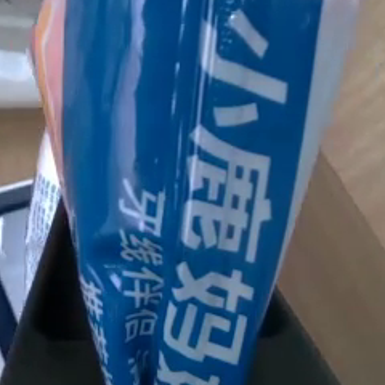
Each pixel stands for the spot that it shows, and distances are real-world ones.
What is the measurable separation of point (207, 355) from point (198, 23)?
0.127 feet

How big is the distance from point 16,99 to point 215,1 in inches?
10.14

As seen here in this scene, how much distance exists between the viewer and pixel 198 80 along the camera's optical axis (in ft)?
0.171

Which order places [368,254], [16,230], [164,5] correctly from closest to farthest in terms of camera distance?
[164,5], [16,230], [368,254]

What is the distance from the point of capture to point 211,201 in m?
0.057

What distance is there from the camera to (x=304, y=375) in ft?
0.257

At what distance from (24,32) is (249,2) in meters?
0.363

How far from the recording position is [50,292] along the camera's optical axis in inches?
3.27

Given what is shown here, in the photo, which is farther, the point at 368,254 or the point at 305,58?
the point at 368,254

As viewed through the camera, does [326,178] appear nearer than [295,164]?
No

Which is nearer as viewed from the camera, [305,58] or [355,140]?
[305,58]

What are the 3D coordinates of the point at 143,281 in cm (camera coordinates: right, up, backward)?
(-0.6, -1.0, -6.1)

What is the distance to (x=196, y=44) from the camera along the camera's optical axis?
5.1 centimetres

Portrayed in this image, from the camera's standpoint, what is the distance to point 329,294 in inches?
16.11

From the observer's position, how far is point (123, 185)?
0.187ft

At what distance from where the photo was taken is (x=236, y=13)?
0.050 metres

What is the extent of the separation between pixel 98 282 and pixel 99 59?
26 mm

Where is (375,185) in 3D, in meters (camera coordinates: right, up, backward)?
(0.143, 0.005, -0.459)

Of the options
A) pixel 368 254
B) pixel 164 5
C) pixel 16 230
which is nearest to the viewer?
pixel 164 5

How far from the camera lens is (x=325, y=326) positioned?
389mm

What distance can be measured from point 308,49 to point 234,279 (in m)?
0.026

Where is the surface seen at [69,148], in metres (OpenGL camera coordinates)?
(-0.014, 0.005, -0.059)
